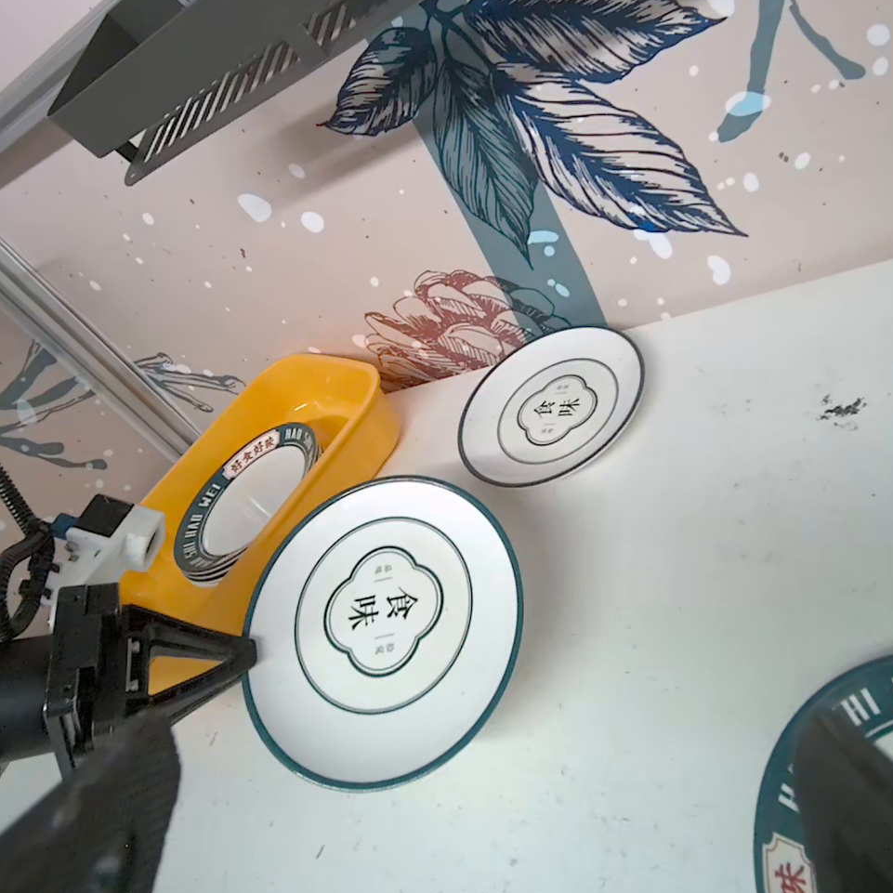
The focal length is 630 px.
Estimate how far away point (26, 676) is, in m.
0.317
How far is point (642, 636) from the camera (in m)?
0.386
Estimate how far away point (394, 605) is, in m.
0.404
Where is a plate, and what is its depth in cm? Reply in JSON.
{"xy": [387, 597], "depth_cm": 40.9}
